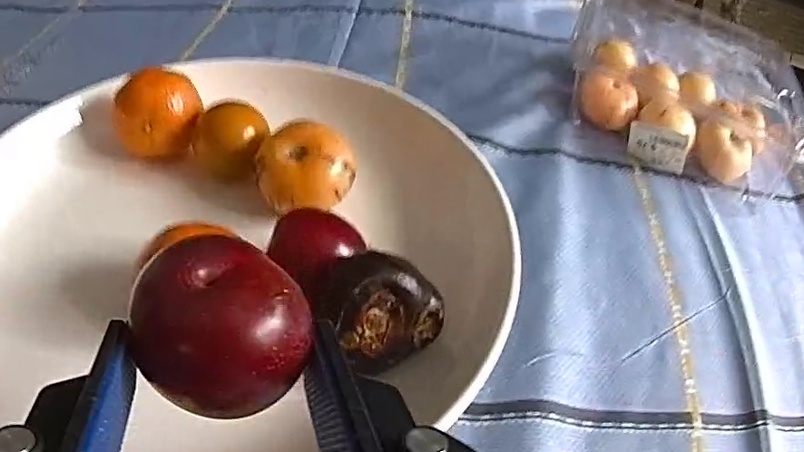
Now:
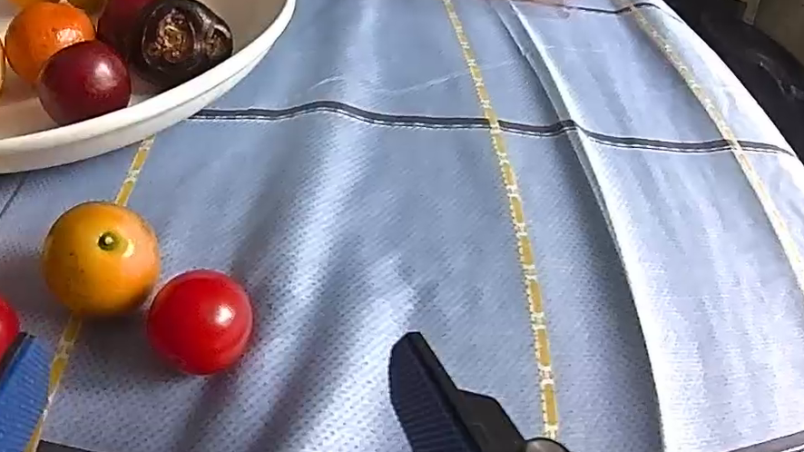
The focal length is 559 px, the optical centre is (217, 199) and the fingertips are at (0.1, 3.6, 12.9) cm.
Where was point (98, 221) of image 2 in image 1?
out of view
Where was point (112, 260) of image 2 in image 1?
out of view
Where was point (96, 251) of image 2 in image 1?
out of view
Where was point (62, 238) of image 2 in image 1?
out of view
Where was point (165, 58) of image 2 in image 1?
[363, 351]
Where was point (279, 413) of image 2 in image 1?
out of view
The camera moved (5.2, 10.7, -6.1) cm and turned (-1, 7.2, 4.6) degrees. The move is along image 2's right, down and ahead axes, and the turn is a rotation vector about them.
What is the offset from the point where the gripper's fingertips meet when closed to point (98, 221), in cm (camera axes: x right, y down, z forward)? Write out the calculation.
Same point in image 1: out of view, so can't triangulate
Depth ≈ 16.3 cm
Right of the camera = (x - centre x) × depth / focal length = (98 - 217) × 16.3 / 559 = -3.5 cm
Down from the camera = (y - centre y) × depth / focal length = (221 - 199) × 16.3 / 559 = 0.6 cm
From the fingertips = (right, down, depth) - fingertips = (-3.5, 0.6, 16.3) - (0.1, 3.6, 12.9) = (-3.6, -3.0, 3.4) cm
If I closed now, would that point be between the fingertips? no
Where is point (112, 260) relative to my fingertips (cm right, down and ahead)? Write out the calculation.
Same point in image 1: out of view, so can't triangulate
Depth ≈ 15.8 cm
Right of the camera = (x - centre x) × depth / focal length = (112 - 217) × 15.8 / 559 = -3.0 cm
Down from the camera = (y - centre y) × depth / focal length = (260 - 199) × 15.8 / 559 = 1.7 cm
From the fingertips = (right, down, depth) - fingertips = (-3.0, 1.7, 15.8) - (0.1, 3.6, 12.9) = (-3.1, -1.9, 2.9) cm
If I closed now, would that point be between the fingertips? no
